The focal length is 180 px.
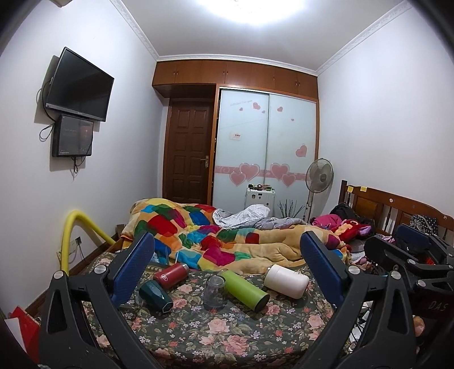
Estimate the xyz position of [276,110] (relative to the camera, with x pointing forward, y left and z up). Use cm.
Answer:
(229.5, -70.6, 104.4)

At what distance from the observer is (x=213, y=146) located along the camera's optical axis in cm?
234.2

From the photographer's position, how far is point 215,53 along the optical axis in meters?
2.065

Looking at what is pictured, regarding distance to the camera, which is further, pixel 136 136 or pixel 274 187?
pixel 274 187

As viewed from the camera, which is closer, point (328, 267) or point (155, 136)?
point (328, 267)

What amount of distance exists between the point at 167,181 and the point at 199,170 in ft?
2.069

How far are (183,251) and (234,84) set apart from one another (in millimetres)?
2265

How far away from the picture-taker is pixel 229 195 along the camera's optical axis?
2448mm

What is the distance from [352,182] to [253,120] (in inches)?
60.34

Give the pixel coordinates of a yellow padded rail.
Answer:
[67,234]

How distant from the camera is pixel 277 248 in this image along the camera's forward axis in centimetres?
86.3

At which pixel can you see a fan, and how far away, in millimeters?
[319, 176], 1865 millimeters

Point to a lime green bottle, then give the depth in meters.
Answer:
[246, 289], 0.429 meters

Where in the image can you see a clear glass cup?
(215, 292)

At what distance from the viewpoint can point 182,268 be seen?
1.689 ft

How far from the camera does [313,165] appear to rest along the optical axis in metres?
1.871

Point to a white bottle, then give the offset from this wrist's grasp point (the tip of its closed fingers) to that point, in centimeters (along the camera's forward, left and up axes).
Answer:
(286, 281), offset (31.4, -18.0, -26.1)

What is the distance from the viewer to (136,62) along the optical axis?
5.175 ft

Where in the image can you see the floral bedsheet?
(227, 335)

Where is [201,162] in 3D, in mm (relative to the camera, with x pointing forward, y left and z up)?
(2988, 451, 356)

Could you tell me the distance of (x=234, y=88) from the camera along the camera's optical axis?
222.6 cm

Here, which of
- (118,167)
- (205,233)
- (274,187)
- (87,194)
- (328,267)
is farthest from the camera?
(274,187)

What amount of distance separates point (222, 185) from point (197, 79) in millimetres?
1603
